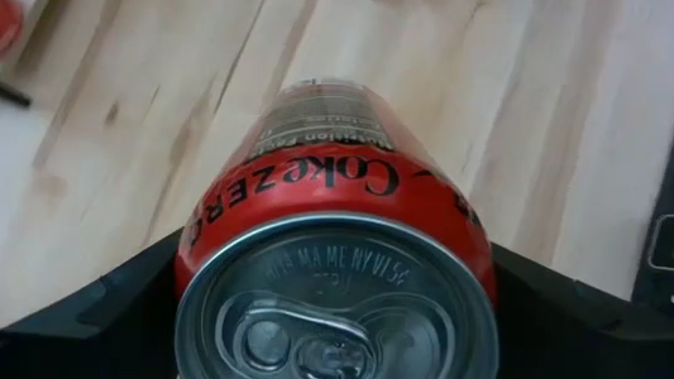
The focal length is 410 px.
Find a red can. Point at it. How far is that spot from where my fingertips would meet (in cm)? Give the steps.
Where the fingertips would meet: at (323, 245), depth ≈ 11.0 cm
Red can: at (337, 282), depth ≈ 7.2 cm
Ahead = object depth − fingertip depth = 7.2 − 11.0 = -3.8 cm
Right of the fingertips ≈ -0.1 cm
Down from the fingertips ≈ 0.0 cm
Distance = √(ahead² + right² + down²) = √((-3.8)² + (-0.1)² + 0.0²) = 3.8 cm
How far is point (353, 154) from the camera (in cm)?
7.5
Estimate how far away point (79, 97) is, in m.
0.355
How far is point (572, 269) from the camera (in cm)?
32.3
